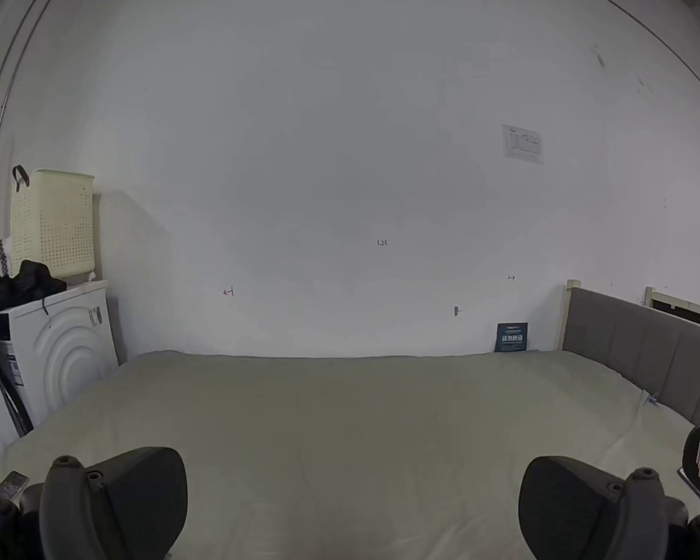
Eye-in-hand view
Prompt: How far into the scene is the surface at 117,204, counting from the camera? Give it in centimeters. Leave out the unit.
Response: 112.8

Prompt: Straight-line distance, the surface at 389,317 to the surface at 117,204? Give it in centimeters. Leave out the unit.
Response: 139.9

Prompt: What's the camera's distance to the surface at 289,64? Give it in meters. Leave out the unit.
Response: 1.083

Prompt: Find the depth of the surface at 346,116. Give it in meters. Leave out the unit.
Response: 1.129

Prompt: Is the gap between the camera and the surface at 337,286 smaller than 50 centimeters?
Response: No

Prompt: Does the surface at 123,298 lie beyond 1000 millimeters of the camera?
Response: Yes

